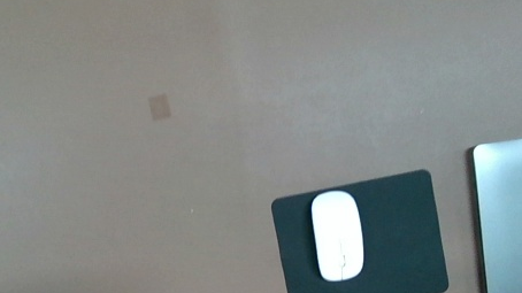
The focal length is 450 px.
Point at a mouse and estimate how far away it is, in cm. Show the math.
Position in the image: (335, 213)
Opposite edges: (333, 191), (343, 280)
Size in pixels = √((343 - 333)² + (280 - 191)²) = 90 px
True size ≈ 11.4 cm
Distance from the camera = focal length × true size / size in pixels = 450 × 11.4 / 90 = 57.0 cm
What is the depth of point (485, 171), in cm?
55.9
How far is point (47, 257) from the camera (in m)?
0.57
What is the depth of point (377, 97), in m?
0.56
